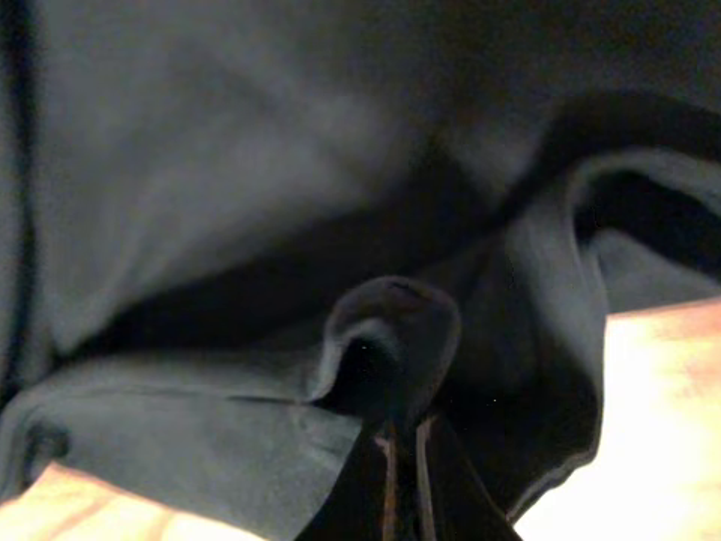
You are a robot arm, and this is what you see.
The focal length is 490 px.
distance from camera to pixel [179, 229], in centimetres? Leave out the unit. 19.3
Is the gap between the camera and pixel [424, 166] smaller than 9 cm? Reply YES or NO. NO
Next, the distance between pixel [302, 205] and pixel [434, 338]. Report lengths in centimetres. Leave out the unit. 6.8
